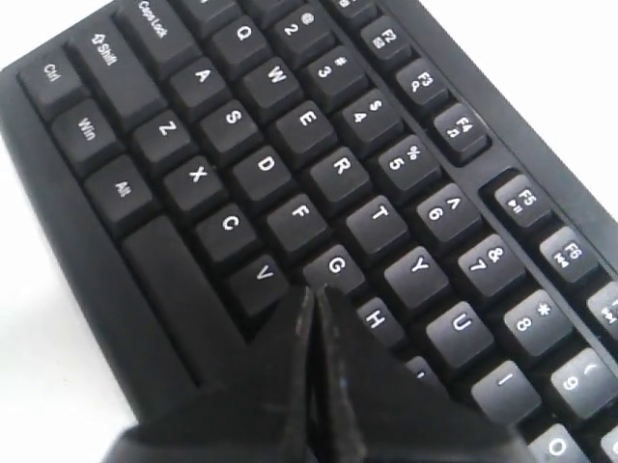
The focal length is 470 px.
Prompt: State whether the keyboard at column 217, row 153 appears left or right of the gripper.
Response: left

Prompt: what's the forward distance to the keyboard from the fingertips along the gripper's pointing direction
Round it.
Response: 4 cm

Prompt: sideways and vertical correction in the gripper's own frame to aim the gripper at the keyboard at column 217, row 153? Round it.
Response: 3 cm to the left, then 4 cm up

